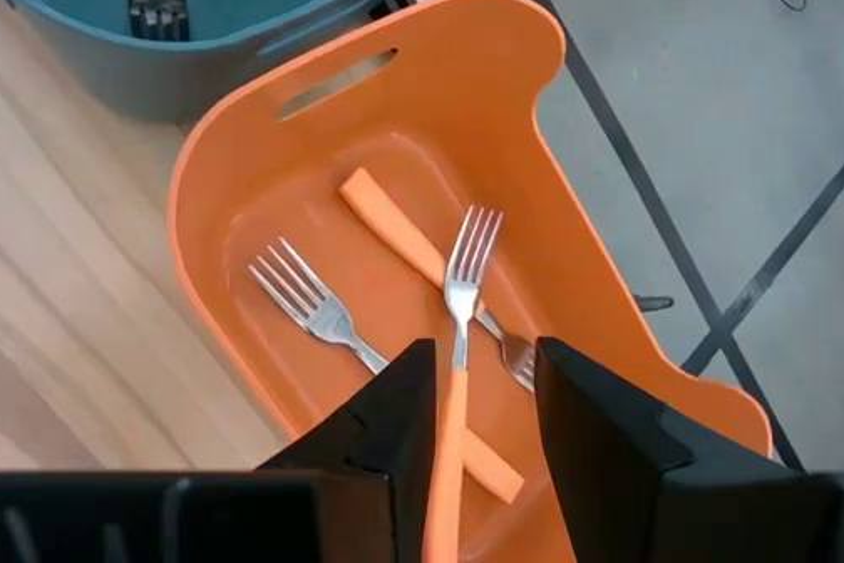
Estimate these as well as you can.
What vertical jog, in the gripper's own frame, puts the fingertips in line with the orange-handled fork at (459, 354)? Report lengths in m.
down by 0.102
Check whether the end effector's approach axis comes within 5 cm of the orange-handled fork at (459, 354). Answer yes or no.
No
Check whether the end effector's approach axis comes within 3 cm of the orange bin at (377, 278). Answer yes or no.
No
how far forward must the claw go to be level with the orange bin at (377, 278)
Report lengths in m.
0.185
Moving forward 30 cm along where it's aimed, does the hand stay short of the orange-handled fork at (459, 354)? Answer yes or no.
No
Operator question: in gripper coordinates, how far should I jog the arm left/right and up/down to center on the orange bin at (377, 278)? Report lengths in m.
left by 0.045; down by 0.059
